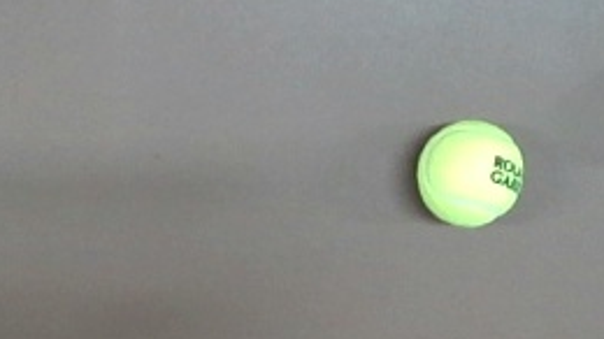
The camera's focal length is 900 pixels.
(1) Quick check: the yellow-green tennis ball @ <470, 168> wider than 14 centimeters? (Y/N)
Solution: N.
(2) The yellow-green tennis ball @ <470, 168> — depth?
Solution: About 56.1 centimeters.
